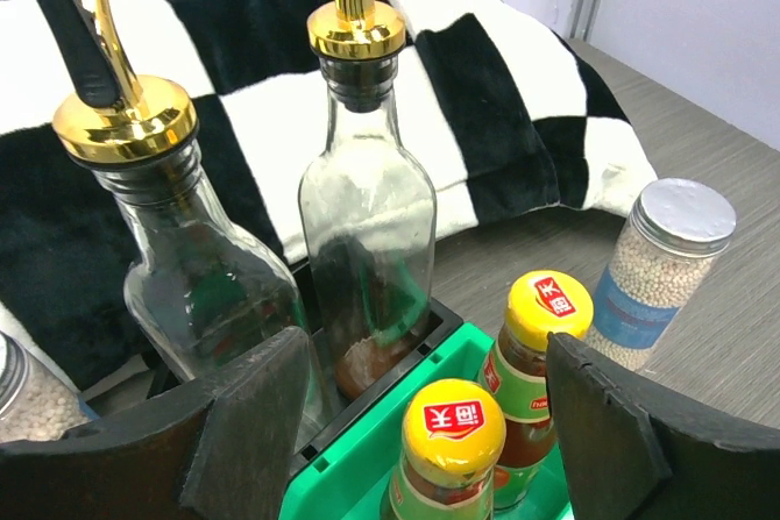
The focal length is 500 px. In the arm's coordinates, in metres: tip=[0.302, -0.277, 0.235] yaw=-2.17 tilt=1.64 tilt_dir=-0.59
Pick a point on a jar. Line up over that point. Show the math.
Jar: at (676, 233)
Going straight down, the gripper lands at: (424, 385)
Gap right in the image: about 0.143 m
Gap up in the image: about 0.126 m
Image right, in the arm's axes = (cos(yaw), sin(yaw)) = (cos(-2.17), sin(-2.17)) = (-0.564, -0.826)
Image up, in the arm's axes = (-sin(yaw), cos(yaw)) = (0.826, -0.564)
Move = gap right * image right + gap up * image up = 0.143 * (-0.564, -0.826) + 0.126 * (0.826, -0.564) = (0.023, -0.189) m
Goal = tip + move = (0.302, -0.277) + (0.023, -0.189) = (0.325, -0.466) m
Distance to move = sqrt(0.023^2 + (-0.189)^2) = 0.190 m
Lined up before the move (within 0.02 m)? 0.190 >= 0.02, so no
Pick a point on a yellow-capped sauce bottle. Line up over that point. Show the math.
Yellow-capped sauce bottle: at (437, 503)
Going straight down, the gripper lands at: (424, 385)
Gap right in the image: about 0.007 m
Gap up in the image: about -0.026 m
Image right, in the arm's axes = (cos(yaw), sin(yaw)) = (cos(-2.17), sin(-2.17)) = (-0.564, -0.826)
Image up, in the arm's axes = (-sin(yaw), cos(yaw)) = (0.826, -0.564)
Move = gap right * image right + gap up * image up = 0.007 * (-0.564, -0.826) + (-0.026) * (0.826, -0.564) = (-0.025, 0.009) m
Goal = tip + move = (0.302, -0.277) + (-0.025, 0.009) = (0.277, -0.268) m
Distance to move = sqrt((-0.025)^2 + 0.009^2) = 0.027 m
Lined up before the move (within 0.02 m)? 0.027 >= 0.02, so no
